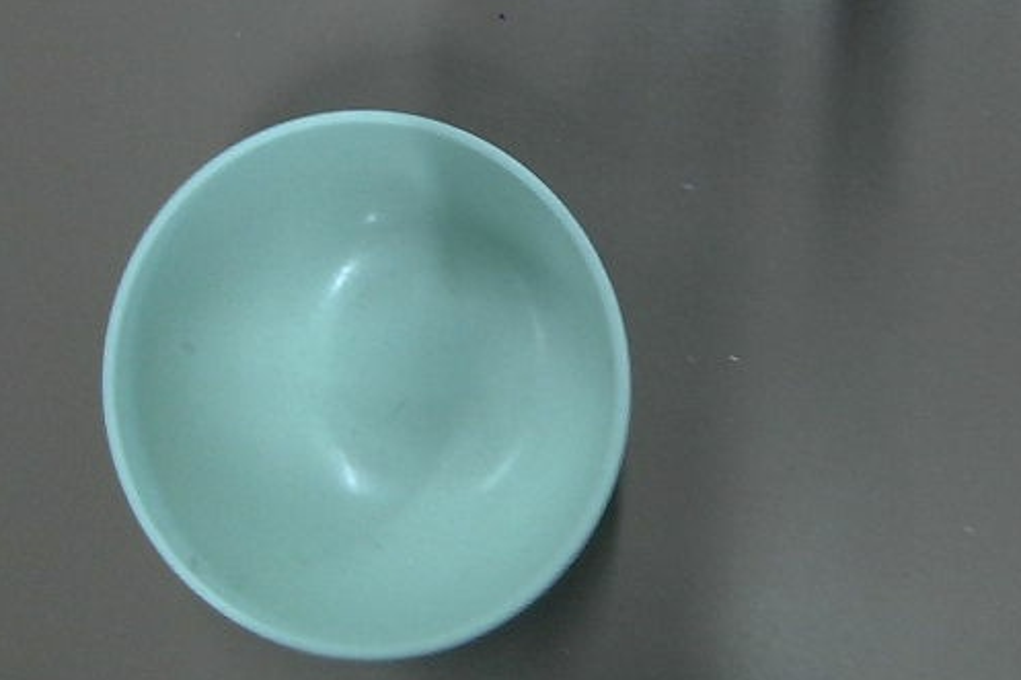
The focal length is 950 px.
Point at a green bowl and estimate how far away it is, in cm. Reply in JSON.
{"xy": [364, 366], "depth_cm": 29.4}
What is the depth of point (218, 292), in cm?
27.1
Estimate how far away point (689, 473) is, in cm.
28.5
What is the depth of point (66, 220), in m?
0.304
